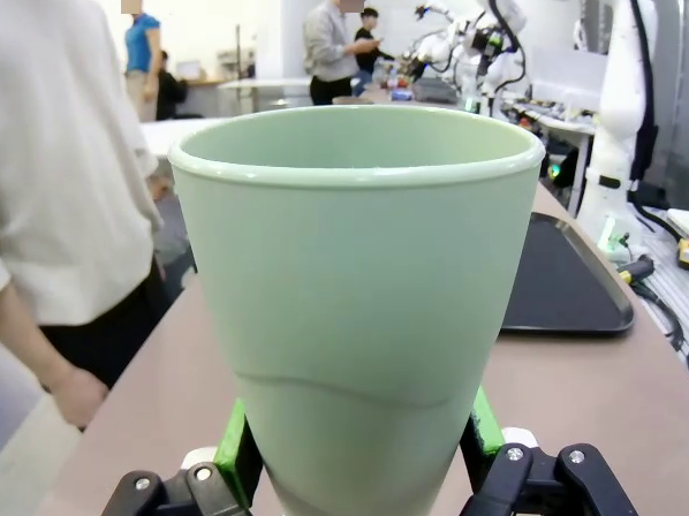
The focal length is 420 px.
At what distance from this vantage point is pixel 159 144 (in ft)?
4.176

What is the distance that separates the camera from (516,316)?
1.444 feet

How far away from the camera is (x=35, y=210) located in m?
0.431

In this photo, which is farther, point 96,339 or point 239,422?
point 96,339

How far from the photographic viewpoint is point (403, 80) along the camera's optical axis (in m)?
2.395

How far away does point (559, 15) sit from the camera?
12.768 feet

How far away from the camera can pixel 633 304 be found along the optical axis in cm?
46.1

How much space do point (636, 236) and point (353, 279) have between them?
109.0 centimetres

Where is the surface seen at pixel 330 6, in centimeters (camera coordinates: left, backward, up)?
(7.9, -220.4, 150.9)

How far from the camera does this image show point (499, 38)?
94.8cm

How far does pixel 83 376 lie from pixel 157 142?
99.8 cm

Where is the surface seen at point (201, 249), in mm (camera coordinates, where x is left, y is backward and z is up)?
(26, -73, 2)

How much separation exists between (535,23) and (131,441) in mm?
5228

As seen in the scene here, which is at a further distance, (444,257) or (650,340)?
(650,340)

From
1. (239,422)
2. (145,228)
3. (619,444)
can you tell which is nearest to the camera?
(239,422)

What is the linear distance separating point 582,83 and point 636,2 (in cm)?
161.5

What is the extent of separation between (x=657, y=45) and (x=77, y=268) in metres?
4.618

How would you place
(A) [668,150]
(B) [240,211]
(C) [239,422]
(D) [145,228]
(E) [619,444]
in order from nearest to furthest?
(B) [240,211]
(C) [239,422]
(E) [619,444]
(D) [145,228]
(A) [668,150]

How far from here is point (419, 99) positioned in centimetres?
218.6

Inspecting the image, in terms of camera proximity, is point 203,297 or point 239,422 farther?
point 203,297

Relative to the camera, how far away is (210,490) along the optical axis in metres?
0.086

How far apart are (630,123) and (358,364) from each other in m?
0.945

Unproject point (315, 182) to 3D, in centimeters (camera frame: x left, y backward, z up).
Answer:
(0.4, -5.5, 1.0)
